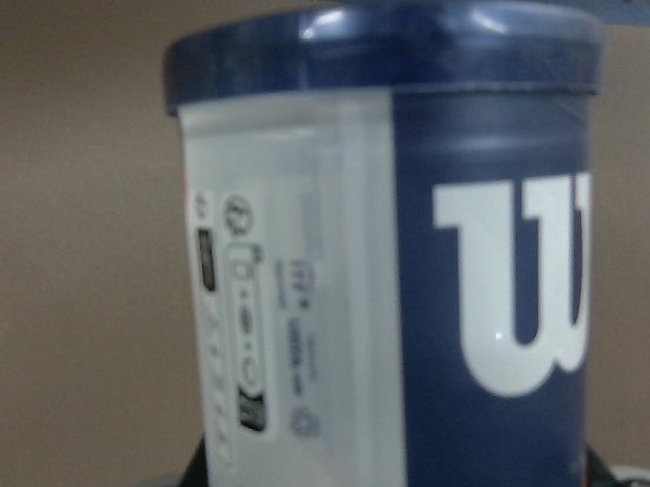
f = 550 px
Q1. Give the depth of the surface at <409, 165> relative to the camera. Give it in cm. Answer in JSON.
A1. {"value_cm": 6.9}

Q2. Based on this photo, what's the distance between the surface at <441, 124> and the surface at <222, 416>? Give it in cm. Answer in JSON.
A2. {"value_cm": 5.5}

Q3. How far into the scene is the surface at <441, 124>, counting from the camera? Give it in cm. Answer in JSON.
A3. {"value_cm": 6.9}

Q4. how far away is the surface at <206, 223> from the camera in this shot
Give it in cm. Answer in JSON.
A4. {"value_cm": 8.2}

